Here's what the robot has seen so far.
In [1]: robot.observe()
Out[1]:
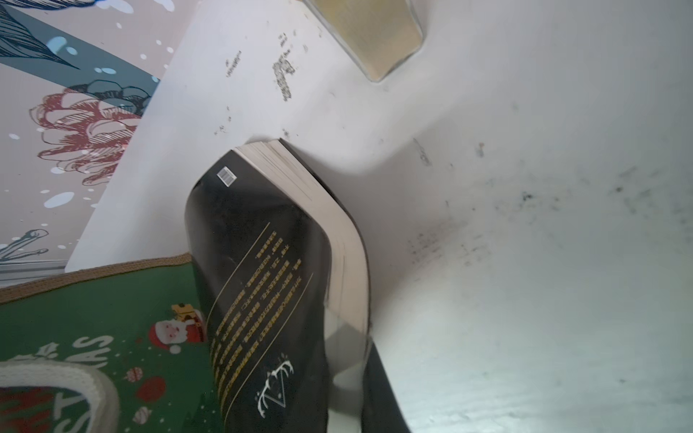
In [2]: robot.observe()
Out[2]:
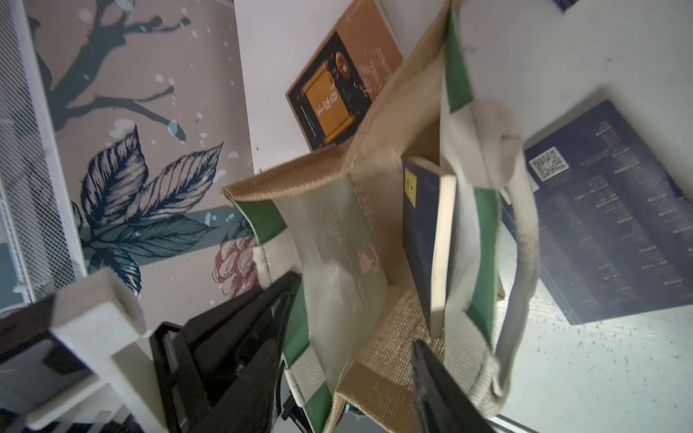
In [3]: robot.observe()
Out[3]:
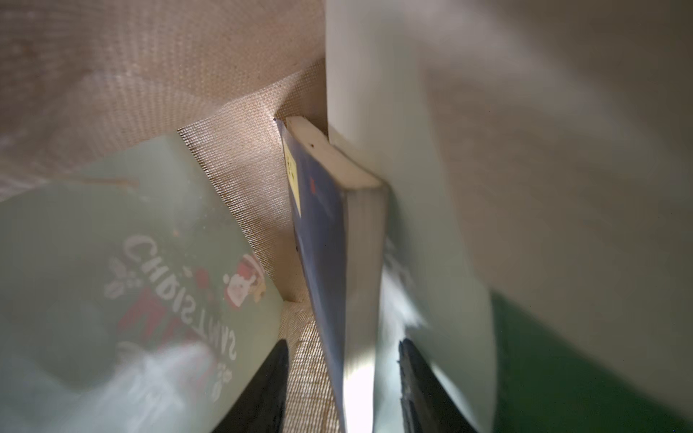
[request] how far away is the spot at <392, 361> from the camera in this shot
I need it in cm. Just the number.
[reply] 9.9
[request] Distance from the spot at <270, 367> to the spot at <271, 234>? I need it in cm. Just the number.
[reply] 19.4
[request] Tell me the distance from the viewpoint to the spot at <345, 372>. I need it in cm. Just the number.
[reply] 10.1
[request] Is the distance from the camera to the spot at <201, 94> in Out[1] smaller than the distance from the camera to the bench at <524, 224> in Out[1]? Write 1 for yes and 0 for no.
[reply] 0
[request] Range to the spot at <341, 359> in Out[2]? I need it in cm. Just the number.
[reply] 26.1
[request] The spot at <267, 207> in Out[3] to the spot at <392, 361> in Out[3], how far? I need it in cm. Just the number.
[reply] 19.0
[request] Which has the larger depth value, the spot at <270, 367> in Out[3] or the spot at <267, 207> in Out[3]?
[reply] spot at <267, 207> in Out[3]
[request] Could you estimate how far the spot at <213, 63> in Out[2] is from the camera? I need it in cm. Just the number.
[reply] 55.9
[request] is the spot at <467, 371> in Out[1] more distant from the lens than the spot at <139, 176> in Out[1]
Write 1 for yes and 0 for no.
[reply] 0
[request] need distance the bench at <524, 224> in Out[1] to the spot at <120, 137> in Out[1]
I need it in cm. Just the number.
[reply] 65.9
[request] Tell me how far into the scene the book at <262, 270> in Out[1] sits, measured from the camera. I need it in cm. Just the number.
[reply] 14.5
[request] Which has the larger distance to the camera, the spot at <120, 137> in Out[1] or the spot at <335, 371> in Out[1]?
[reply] spot at <120, 137> in Out[1]
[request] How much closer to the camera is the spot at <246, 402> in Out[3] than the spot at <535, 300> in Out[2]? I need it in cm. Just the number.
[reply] 23.4
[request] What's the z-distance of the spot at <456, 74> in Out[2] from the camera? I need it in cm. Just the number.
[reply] 11.2
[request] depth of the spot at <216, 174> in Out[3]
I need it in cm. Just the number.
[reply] 22.7
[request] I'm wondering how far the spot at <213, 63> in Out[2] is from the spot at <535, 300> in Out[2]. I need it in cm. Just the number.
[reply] 73.1
